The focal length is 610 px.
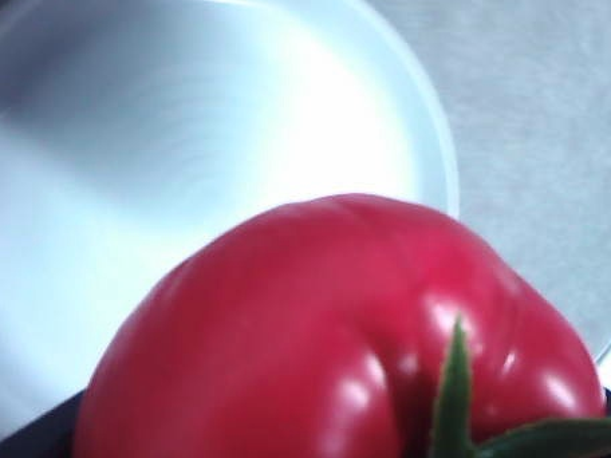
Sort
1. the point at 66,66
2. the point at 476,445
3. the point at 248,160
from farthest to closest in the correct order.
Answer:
the point at 248,160 → the point at 66,66 → the point at 476,445

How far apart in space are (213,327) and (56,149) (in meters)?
0.17

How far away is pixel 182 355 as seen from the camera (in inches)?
2.94

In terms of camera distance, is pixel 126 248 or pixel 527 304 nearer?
pixel 527 304

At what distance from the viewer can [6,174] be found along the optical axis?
0.21m

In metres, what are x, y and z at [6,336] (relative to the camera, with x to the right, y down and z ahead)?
(-0.104, 0.038, 0.220)

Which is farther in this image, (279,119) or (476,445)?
(279,119)

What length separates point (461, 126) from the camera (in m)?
0.26

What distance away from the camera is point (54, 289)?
0.738ft

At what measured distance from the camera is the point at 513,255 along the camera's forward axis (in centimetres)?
27.5

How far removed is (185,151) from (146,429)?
6.60 inches

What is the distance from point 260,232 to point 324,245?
1.1 centimetres

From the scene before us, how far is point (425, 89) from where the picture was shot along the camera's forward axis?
23.7 cm

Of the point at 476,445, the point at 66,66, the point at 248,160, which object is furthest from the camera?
the point at 248,160

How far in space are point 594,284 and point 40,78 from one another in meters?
0.25

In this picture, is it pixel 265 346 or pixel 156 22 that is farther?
pixel 156 22

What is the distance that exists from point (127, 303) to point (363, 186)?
4.03 inches

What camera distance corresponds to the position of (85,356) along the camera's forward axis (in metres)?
0.23

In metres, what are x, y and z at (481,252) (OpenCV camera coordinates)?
(0.024, 0.003, 0.083)

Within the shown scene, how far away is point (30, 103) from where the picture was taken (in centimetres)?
21.4

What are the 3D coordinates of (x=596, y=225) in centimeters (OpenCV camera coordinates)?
(13.9, -0.2, 28.4)

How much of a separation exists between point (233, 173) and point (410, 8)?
0.327 ft

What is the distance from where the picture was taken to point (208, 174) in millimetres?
234
